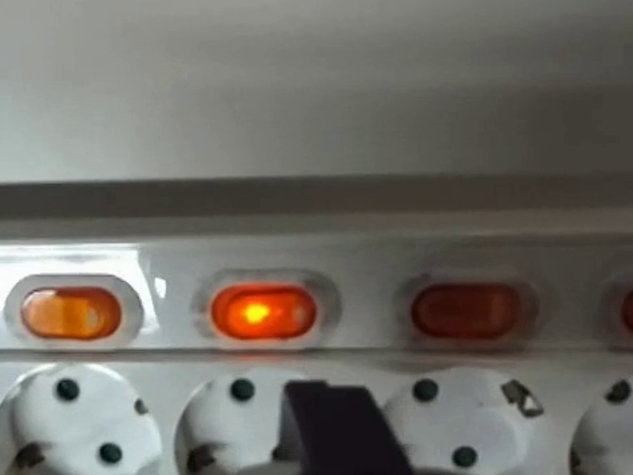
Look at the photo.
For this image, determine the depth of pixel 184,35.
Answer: 9.4 inches
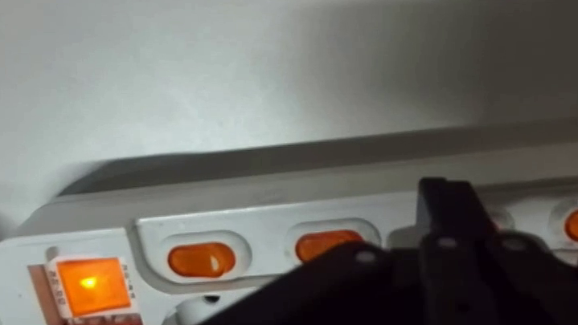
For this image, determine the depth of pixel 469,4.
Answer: 7.5 inches
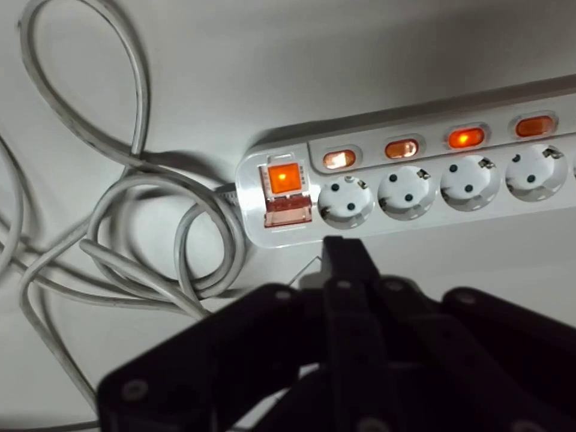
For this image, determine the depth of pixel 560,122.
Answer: 11.6 inches
